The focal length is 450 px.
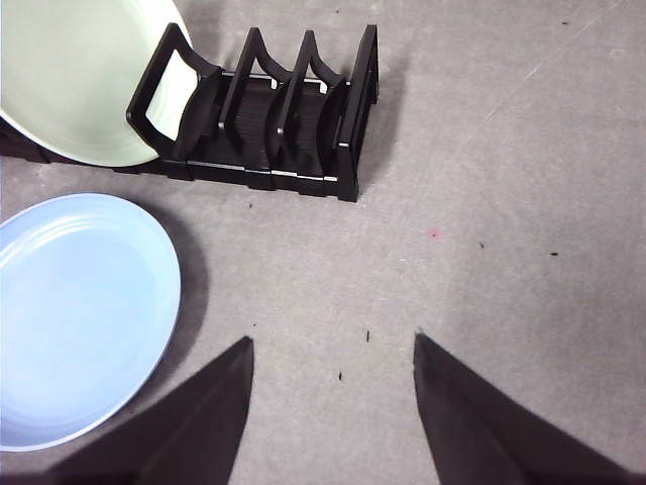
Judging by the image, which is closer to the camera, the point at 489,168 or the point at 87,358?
the point at 87,358

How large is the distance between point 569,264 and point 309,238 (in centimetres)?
20.2

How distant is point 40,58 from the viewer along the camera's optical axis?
1.144ft

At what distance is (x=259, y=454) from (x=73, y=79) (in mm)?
322

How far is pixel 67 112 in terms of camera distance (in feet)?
1.176

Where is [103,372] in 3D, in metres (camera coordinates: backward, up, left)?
(-0.336, -0.096, 0.167)

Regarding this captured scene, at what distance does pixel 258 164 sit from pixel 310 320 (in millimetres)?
137

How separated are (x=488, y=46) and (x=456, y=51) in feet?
0.097

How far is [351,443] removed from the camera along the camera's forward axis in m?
0.310

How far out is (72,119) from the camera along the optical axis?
361 millimetres

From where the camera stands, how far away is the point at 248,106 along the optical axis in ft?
1.394

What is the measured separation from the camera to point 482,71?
1.409 ft

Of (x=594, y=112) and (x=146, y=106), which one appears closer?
(x=146, y=106)

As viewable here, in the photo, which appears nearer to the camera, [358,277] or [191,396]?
[191,396]

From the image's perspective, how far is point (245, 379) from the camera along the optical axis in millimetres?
111

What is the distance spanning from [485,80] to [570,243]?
17.2 centimetres

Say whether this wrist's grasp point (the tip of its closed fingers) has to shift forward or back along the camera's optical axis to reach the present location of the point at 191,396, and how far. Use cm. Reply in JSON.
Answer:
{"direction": "back", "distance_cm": 3.5}

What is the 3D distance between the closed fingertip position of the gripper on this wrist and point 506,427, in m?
0.055

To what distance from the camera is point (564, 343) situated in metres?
0.322

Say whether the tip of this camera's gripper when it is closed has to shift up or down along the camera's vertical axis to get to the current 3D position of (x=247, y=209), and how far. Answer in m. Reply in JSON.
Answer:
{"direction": "up", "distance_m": 0.057}

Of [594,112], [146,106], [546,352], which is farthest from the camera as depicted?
[594,112]

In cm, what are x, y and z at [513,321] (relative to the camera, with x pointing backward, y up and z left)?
(-33.2, -5.9, -13.2)

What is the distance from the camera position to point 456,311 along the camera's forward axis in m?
0.339

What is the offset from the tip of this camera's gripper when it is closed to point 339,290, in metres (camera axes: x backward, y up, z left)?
(-0.233, -0.009, -0.006)

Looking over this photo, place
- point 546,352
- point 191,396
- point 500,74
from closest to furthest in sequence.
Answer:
point 191,396 → point 546,352 → point 500,74

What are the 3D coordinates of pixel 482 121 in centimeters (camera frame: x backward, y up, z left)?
(-40.6, 10.6, -13.5)

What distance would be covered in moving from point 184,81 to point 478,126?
0.273 m
